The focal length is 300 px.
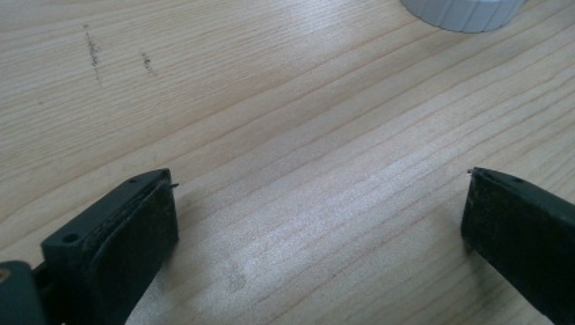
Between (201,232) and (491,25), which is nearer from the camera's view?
(201,232)

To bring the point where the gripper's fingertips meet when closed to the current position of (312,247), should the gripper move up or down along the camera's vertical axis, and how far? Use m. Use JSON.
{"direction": "down", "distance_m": 0.020}

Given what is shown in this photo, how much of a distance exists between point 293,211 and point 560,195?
0.092 m

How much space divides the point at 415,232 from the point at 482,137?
48mm

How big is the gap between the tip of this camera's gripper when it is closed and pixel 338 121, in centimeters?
2.6

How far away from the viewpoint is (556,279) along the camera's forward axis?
0.193ft

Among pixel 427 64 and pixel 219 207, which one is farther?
pixel 427 64

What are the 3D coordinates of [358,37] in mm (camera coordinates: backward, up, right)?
(-136, 58, 33)

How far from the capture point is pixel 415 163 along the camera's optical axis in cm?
10.6

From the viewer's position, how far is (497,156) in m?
0.107

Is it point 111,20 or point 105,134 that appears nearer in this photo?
point 105,134

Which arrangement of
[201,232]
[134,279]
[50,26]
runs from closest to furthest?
[134,279], [201,232], [50,26]

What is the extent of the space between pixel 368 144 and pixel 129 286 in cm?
8.7

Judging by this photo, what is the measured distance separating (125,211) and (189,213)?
3.6 centimetres

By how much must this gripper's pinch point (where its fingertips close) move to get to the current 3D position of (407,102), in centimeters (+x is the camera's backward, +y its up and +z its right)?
(-0.5, 3.2, 3.9)

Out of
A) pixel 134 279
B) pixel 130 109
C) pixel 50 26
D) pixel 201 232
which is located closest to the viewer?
pixel 134 279

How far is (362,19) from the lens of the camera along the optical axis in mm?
141

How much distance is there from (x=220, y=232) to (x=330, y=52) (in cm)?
9.1

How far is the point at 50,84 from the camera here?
0.126 metres

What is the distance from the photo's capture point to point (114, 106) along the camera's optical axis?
120mm

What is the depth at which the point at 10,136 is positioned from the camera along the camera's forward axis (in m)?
0.114

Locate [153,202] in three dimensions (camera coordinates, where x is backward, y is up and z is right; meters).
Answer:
(-0.073, -0.010, -0.033)

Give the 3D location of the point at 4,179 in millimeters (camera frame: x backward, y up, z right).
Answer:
(-106, -6, -102)

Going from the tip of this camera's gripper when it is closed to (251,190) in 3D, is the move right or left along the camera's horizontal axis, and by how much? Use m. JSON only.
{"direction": "left", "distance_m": 0.022}

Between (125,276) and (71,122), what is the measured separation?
0.277ft

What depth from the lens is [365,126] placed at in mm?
114

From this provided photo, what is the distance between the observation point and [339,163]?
0.351ft
